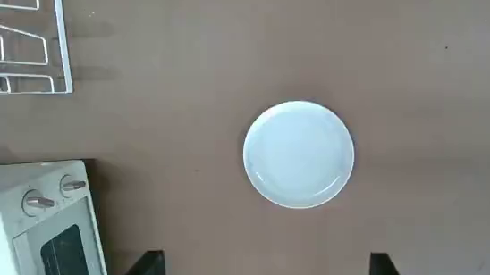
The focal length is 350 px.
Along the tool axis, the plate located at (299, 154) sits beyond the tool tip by 43.5 centimeters.
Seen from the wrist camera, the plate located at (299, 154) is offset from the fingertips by 2.2 centimeters to the right.
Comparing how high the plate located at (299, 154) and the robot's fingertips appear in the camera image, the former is higher.
